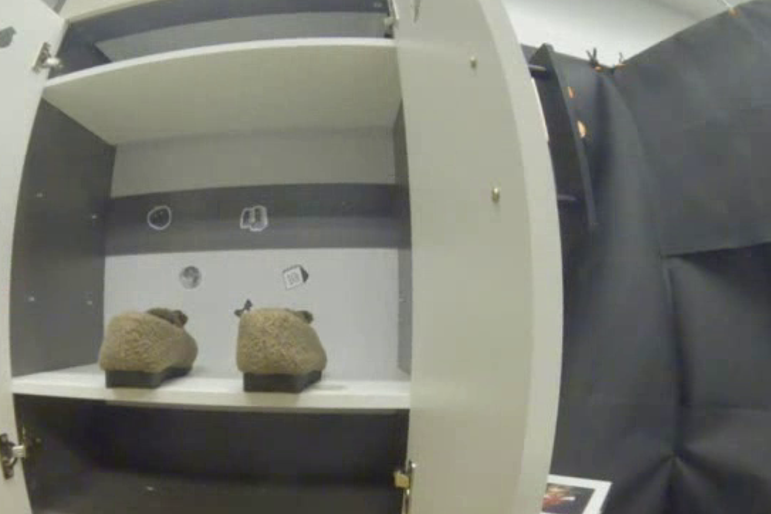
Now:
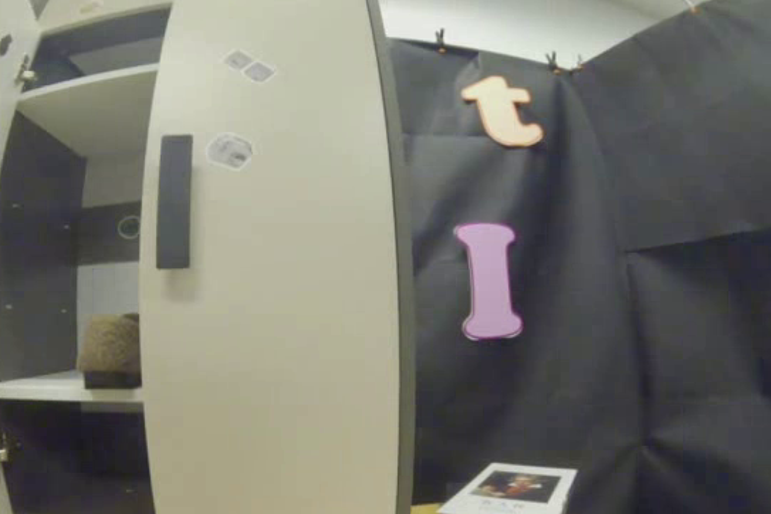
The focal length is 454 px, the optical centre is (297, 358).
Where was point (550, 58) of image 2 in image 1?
[590, 55]
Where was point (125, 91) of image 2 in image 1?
[154, 78]
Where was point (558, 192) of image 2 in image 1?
[600, 192]
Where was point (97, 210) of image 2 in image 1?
[126, 200]
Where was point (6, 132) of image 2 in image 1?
[30, 120]
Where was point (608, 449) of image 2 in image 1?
[642, 460]
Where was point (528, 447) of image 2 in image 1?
[564, 457]
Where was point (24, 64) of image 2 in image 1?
[45, 52]
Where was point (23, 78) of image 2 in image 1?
[46, 66]
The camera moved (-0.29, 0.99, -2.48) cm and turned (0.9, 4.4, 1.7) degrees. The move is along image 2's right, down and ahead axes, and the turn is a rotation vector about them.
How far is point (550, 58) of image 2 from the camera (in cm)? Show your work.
Same point in image 1: (590, 55)
Lens distortion: too large to triangulate
Depth by eye ~ 89.8 cm
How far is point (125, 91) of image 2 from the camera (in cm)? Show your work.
Same point in image 1: (154, 78)
Lens distortion: too large to triangulate
Depth by eye ~ 47.9 cm
